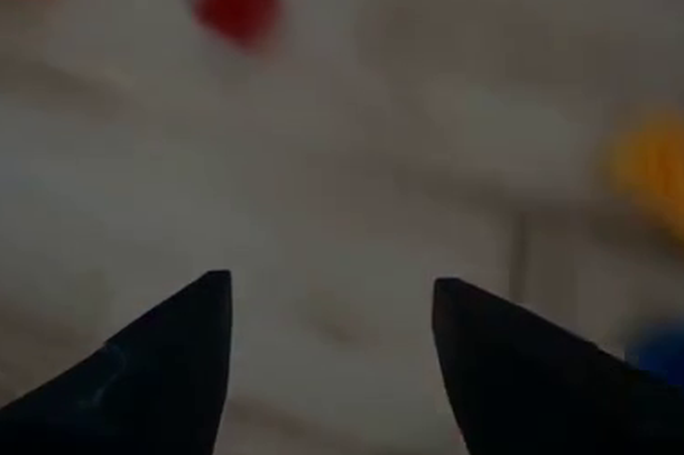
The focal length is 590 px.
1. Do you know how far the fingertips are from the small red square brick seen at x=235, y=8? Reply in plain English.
The distance separating the small red square brick seen at x=235, y=8 from the fingertips is 7.4 in.
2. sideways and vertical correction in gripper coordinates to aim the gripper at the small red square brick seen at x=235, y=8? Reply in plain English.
To center the small red square brick seen at x=235, y=8 on the tool axis, the gripper moves 1.3 in left and 1.6 in up.
